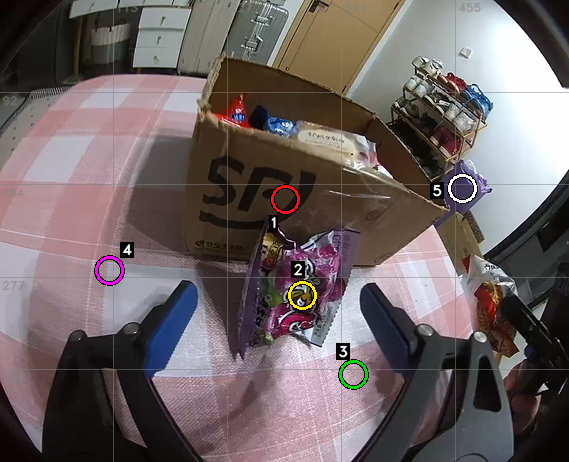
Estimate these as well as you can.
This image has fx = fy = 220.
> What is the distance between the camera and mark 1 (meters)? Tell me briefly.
Mark 1 is at a depth of 0.130 m.
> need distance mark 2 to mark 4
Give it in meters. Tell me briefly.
The direct distance between mark 2 and mark 4 works out to 0.155 m.
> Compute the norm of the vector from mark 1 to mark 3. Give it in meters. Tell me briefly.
The Euclidean distance from mark 1 to mark 3 measures 0.177 m.
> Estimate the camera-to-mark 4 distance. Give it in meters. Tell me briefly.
Relative to the camera, mark 4 sits at a depth of 0.137 m.
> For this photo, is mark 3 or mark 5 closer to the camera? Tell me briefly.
Of mark 3 and mark 5, the lower depth value goes to mark 3.
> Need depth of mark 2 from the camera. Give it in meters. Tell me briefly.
The camera sees mark 2 at a depth of 0.144 m.
